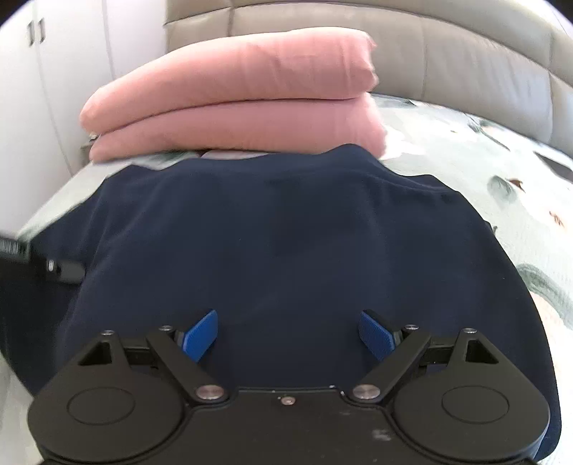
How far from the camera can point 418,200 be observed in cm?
22.5

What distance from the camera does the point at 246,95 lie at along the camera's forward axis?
0.352 m

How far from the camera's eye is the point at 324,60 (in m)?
0.300

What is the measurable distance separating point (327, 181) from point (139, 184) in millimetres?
209

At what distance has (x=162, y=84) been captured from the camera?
1.094ft

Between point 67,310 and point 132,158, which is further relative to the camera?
point 132,158

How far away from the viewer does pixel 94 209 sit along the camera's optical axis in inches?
9.40

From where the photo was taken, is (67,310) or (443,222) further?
(443,222)

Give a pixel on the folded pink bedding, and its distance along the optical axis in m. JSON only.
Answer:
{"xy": [232, 106], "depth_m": 0.362}

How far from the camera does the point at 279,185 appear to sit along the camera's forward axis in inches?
8.69

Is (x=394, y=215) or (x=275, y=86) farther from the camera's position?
(x=275, y=86)

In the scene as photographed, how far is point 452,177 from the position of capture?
1.188 feet

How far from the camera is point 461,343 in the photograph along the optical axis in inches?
2.98

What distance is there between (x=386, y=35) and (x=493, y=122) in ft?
1.770

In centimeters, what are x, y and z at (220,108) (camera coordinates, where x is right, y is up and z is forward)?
(-11.0, 22.2, 36.4)

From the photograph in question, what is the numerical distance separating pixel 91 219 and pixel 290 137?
29.7cm

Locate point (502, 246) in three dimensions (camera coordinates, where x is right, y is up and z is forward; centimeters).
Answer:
(25.6, 0.5, 24.5)

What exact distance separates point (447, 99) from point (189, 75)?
86.9 cm
